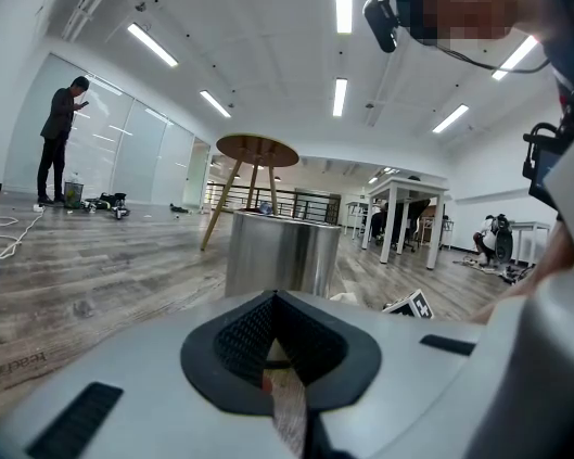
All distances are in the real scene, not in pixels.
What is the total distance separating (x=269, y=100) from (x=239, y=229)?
5282mm

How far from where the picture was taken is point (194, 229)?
4.824 ft

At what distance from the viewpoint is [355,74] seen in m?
2.588

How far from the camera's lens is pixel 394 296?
0.686 metres

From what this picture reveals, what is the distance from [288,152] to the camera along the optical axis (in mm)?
978

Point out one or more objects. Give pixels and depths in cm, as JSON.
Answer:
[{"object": "bin", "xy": [278, 255], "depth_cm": 26.6}]

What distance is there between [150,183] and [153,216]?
243.7 cm

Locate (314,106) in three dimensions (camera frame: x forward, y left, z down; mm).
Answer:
(4020, -851, -3528)

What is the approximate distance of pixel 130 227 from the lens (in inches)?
37.80

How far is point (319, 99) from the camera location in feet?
12.011

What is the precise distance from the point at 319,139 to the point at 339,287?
4837 millimetres

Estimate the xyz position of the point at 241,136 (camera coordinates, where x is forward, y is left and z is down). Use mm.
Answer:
(800, 247, -516)

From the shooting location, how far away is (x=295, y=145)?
463.0cm

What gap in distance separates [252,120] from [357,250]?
17.063ft

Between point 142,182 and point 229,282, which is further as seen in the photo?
point 142,182

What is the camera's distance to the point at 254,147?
0.942 m

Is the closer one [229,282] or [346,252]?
[229,282]
